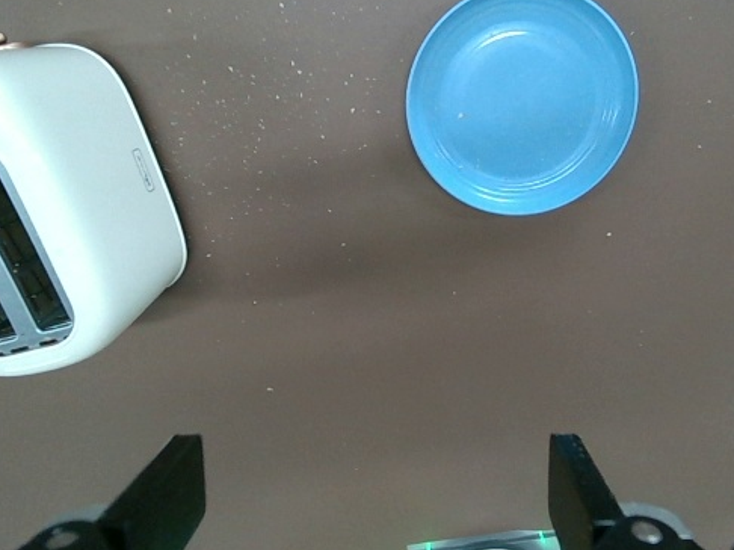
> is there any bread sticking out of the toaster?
no, there's no bread showing in the slots that are in view.
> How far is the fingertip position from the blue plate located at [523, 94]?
~15.9in
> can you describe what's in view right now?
there's a brown surface with a white toaster at the left edge and a round blue plate near the top right. small pale crumbs are scattered over the surface between them. the dark gripper fingers show at the bottom, with part of a clear, shiny object by the right one.
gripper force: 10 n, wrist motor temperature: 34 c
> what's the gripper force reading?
the gripper force is 10 n.
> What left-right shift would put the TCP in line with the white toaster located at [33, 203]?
9.3in left
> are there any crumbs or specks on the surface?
yes, lots of pale ones
